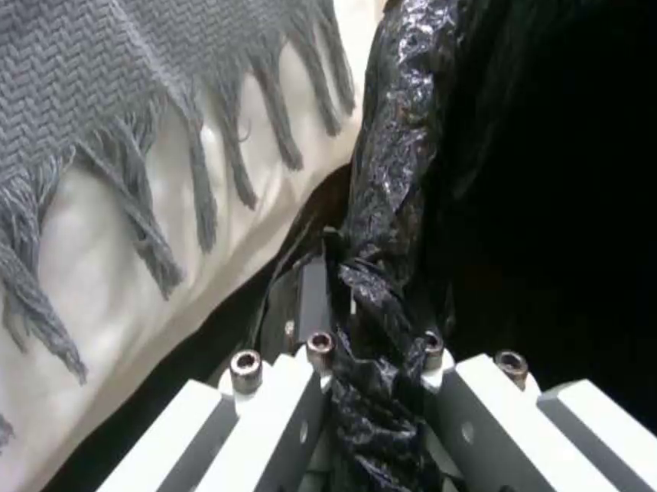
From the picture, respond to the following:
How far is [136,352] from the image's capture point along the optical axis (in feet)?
0.93

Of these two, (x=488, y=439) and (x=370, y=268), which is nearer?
(x=488, y=439)

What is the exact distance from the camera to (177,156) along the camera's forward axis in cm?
27.9

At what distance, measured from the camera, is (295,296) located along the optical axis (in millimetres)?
126

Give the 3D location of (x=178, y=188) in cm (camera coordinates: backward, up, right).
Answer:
(-28.1, 3.3, -11.3)

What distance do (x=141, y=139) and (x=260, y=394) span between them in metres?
0.22

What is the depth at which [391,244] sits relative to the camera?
0.12m

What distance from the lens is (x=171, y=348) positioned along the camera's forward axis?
349 mm

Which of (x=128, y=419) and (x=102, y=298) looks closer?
(x=102, y=298)

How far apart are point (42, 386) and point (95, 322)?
0.04m

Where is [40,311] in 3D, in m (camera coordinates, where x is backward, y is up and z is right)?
(-0.207, -0.028, -0.163)

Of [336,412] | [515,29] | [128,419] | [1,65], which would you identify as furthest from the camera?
[128,419]

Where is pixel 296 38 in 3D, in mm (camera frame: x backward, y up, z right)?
(-356, 148, -30)

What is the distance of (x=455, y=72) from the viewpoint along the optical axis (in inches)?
5.22

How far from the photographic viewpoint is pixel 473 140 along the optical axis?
0.531ft

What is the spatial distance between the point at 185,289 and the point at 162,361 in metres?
0.08

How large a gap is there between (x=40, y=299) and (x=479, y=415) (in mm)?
233

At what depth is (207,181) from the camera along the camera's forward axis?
0.29m

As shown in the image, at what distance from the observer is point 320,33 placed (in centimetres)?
37.2

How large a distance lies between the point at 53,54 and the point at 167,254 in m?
0.11

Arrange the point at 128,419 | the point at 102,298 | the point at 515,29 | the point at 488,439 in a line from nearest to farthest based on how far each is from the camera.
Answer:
the point at 488,439
the point at 515,29
the point at 102,298
the point at 128,419

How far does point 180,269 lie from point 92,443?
0.15 meters

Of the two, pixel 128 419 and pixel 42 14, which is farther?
pixel 128 419
